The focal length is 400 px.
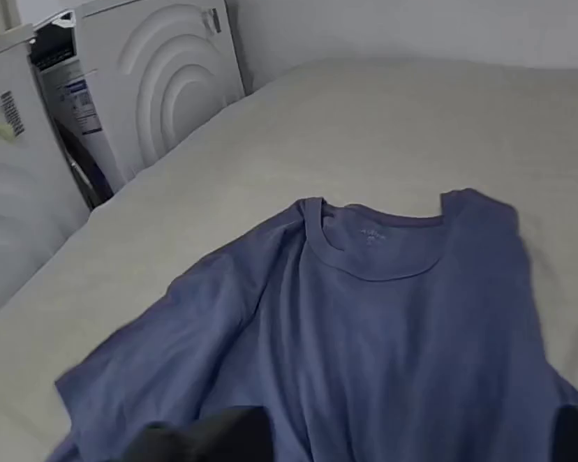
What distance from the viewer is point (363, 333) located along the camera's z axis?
303 mm

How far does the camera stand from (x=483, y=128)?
1.777 ft

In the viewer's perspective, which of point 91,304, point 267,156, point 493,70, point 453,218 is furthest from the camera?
point 493,70

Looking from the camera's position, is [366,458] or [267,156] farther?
[267,156]

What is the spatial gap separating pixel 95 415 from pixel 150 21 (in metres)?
0.81

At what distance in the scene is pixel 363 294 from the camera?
0.34m

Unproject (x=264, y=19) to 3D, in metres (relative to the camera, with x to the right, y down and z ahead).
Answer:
(-0.113, -0.668, 1.174)

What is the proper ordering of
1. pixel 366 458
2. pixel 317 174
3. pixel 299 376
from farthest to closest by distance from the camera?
pixel 317 174 > pixel 299 376 > pixel 366 458

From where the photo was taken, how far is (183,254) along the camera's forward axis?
459mm

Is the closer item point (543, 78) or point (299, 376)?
point (299, 376)

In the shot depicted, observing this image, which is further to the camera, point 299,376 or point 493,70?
point 493,70

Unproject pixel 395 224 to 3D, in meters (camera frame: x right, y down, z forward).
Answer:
(0.109, -0.007, 0.399)

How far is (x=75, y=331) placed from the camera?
392 millimetres

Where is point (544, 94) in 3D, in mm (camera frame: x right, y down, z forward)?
(486, -279, 634)

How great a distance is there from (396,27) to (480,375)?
105.8cm

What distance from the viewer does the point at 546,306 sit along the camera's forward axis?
268 millimetres

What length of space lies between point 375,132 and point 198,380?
18.07 inches

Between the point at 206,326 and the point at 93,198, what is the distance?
0.59 m

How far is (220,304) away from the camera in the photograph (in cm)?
35.8

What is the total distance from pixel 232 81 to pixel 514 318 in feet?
3.56

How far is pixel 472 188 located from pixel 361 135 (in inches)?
9.12

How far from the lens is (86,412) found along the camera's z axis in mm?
302

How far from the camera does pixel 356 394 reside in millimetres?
263
